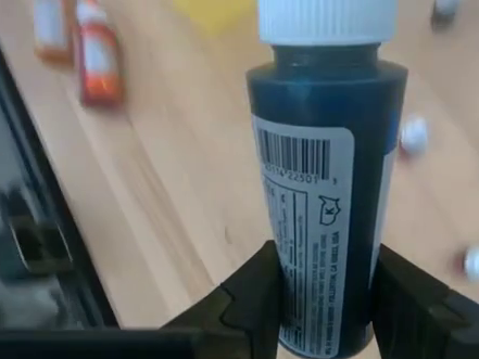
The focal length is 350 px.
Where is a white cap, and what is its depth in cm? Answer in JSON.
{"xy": [300, 22], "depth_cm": 5.7}
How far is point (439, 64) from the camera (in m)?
0.28
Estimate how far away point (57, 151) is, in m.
0.35
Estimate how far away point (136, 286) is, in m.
0.31
